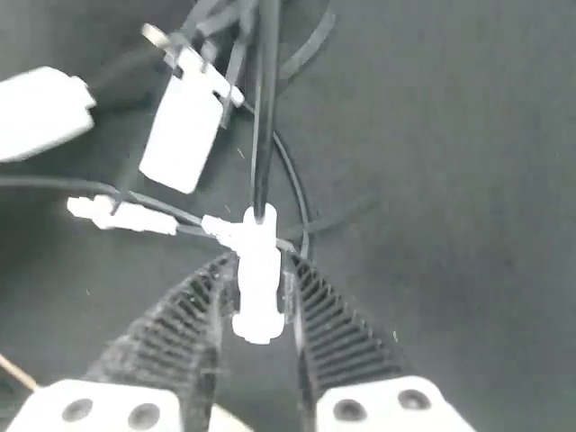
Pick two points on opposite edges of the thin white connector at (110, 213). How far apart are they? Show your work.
Physical span: about 6.1 cm
Opposite edges: (67, 202), (177, 232)
Span in the image = sqrt((177 - 67)^2 + (232 - 202)^2) = 114 px
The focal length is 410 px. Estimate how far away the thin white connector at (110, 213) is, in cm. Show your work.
Depth = focal length * physical span / span in the image = 410 * 6.1 / 114 = 21.9 cm
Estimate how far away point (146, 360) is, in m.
0.085
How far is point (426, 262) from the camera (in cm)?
24.9
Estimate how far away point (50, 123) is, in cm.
20.1
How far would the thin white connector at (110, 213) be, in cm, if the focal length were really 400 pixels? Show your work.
Depth = focal length * physical span / span in the image = 400 * 6.1 / 114 = 21.4 cm
